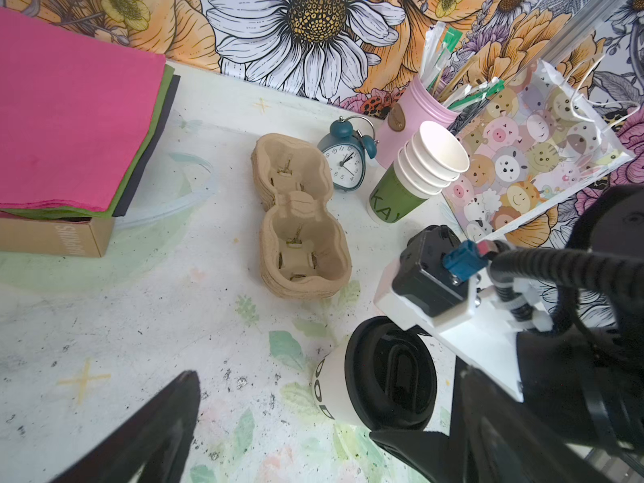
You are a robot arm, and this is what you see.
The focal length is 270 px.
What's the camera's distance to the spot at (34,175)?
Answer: 0.236 m.
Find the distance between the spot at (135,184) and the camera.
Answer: 0.256 m.
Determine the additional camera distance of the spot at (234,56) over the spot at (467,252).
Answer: 0.359 m.
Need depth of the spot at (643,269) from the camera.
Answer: 0.063 m.
